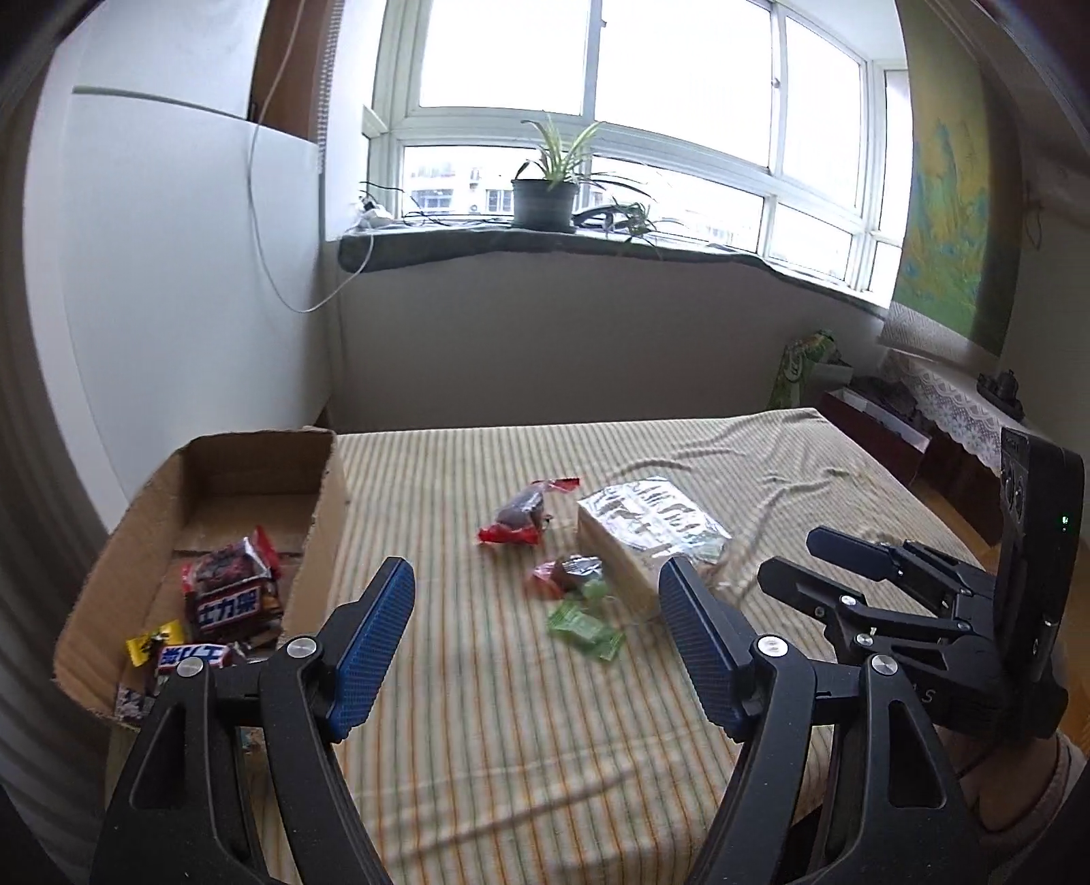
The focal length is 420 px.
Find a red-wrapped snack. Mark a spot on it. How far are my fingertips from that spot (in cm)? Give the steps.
Where the fingertips would meet: pixel (536, 562), depth ≈ 13.1 cm
Red-wrapped snack: pixel (520, 521), depth ≈ 28.6 cm
Ahead = object depth − fingertip depth = 28.6 − 13.1 = 15.5 cm
Right of the fingertips ≈ -1.2 cm
Down from the fingertips ≈ 1.2 cm
Distance = √(ahead² + right² + down²) = √(15.5² + (-1.2)² + 1.2²) = 15.6 cm
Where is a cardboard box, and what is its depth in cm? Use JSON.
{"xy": [281, 480], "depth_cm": 31.7}
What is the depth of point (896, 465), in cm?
69.9
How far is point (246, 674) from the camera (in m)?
0.063
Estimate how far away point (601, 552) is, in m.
0.285
